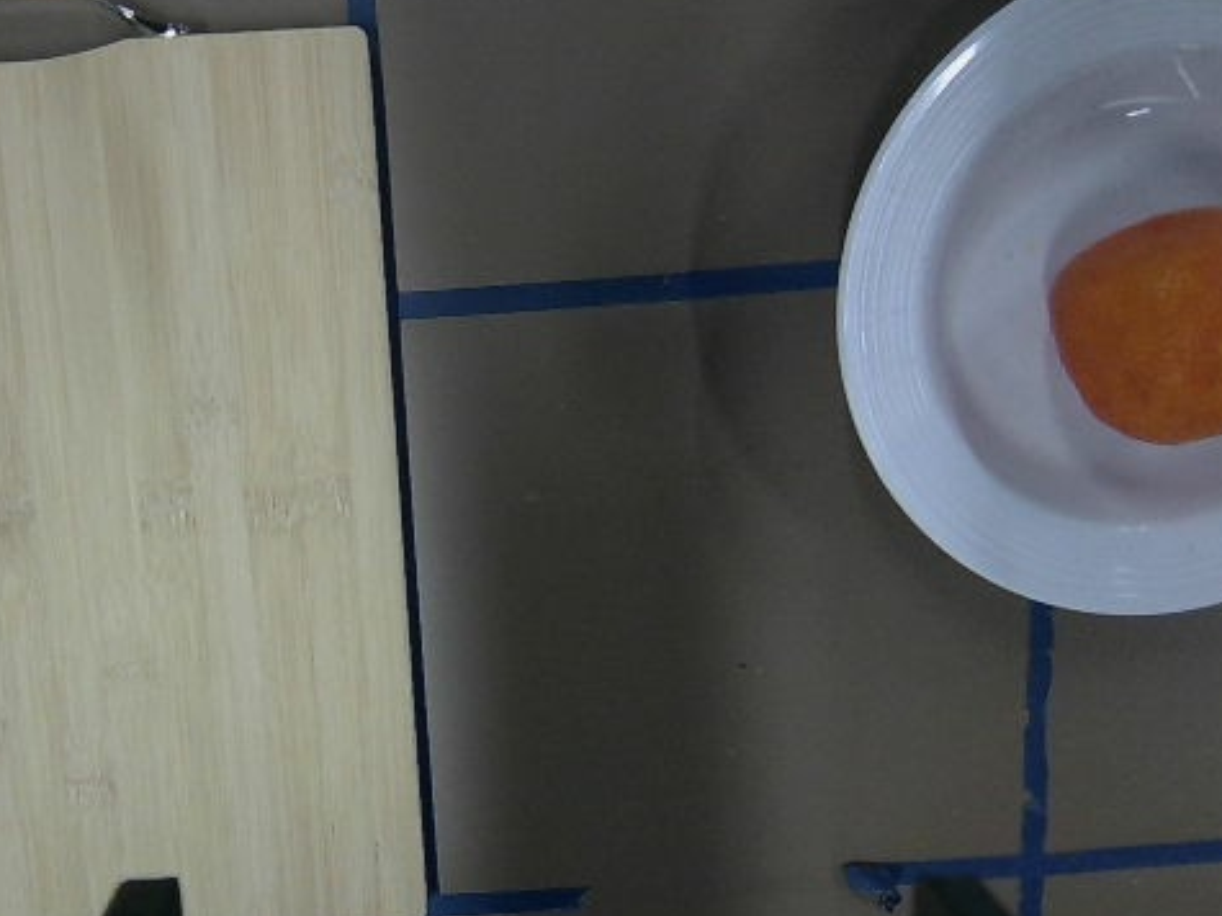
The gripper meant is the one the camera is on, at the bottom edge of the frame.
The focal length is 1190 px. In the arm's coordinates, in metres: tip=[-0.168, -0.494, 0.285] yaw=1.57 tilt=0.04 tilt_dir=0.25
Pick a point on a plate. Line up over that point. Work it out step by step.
Plate: pixel (1097, 109)
Spot straight below the gripper: (475, 516)
Gap right in the image ≈ 0.213 m
Gap up in the image ≈ 0.140 m
Image right, in the arm's axes = (cos(yaw), sin(yaw)) = (cos(1.57), sin(1.57)) = (0.001, 1.000)
Image up, in the arm's axes = (-sin(yaw), cos(yaw)) = (-1.000, 0.001)
Move = gap right × image right + gap up × image up = 0.213 × (0.001, 1.000) + 0.140 × (-1.000, 0.001) = (-0.140, 0.213) m
New position = tip + move = (-0.168, -0.494) + (-0.140, 0.213) = (-0.308, -0.281) m
Length of the move = √((-0.140)² + 0.213²) = 0.255 m
Already lined up (within 0.02 m)? 0.255 ≥ 0.02, so no
